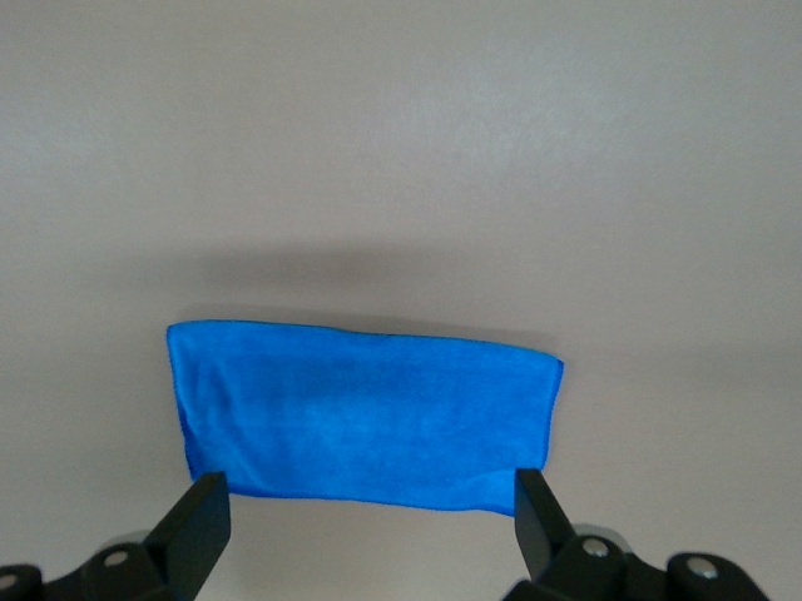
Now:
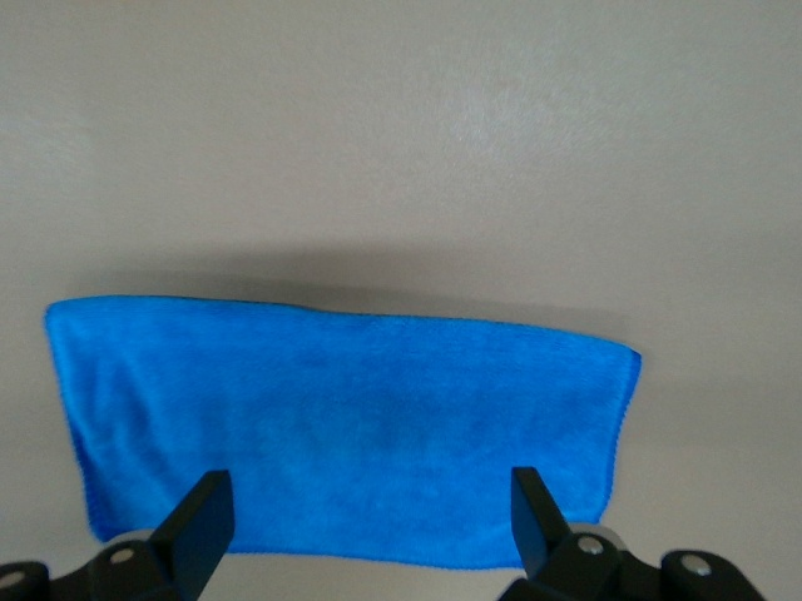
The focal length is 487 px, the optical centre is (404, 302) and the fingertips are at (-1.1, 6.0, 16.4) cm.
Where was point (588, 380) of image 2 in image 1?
[529, 379]
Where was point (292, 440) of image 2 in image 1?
[329, 419]
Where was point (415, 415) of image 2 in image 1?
[413, 402]
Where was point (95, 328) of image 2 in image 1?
[199, 342]
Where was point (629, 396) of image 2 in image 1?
[556, 390]
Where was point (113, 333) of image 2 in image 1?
[210, 345]
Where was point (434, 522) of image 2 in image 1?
[425, 476]
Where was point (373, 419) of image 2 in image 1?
[384, 405]
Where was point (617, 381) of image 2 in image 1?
[547, 380]
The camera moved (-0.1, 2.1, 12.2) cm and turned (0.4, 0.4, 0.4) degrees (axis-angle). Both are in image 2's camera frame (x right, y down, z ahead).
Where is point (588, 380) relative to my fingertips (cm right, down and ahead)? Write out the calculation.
Match in image 1: (529, 379)
Lens distortion: small
Corrected for the turn = (529, 379) rotated by (-0.4, -0.4, -0.4) degrees = (526, 381)
Disparity in x = 526 - 588 = -62 px
Pixels from centre = 526 - 404 = 122 px
Depth = (focal length * move right - pixels from centre * move ahead) / disparity = (487 * (-0.1) - 122 * 12.2) / (-62) = (-48.7 - 1488.4) / (-62) = -1537.1 / (-62) = 24.8 cm
Right of the camera = (x - centre x) * depth / focal length = (588 - 404) * 24.8 / 487 = 9.4 cm
Down from the camera = (y - centre y) * depth / focal length = (380 - 302) * 24.8 / 487 = 4.0 cm
Offset = (right, down, depth) - fingertips = (9.4, 4.0, 24.8) - (-1.1, 6.0, 16.4) = (10.5, -2.0, 8.4) cm
Is that point where the fingertips would close? no
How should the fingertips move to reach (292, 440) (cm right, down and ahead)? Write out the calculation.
Match in image 1: (329, 419)
Lens distortion: small
Corrected for the turn = (329, 419) rotated by (-0.4, -0.4, -0.4) degrees = (326, 423)
Disparity in x = 326 - 292 = 34 px
Pixels from centre = 326 - 404 = -78 px
Depth = (focal length * move right - pixels from centre * move ahead) / disparity = (487 * (-0.1) - (-78) * 12.2) / 34 = (-48.7 - (-951.6)) / 34 = 902.9 / 34 = 26.6 cm
Right of the camera = (x - centre x) * depth / focal length = (292 - 404) * 26.6 / 487 = -6.1 cm
Down from the camera = (y - centre y) * depth / focal length = (440 - 302) * 26.6 / 487 = 7.5 cm
Offset = (right, down, depth) - fingertips = (-6.1, 7.5, 26.6) - (-1.1, 6.0, 16.4) = (-5.0, 1.5, 10.2) cm
Is that point where the fingertips would close? no
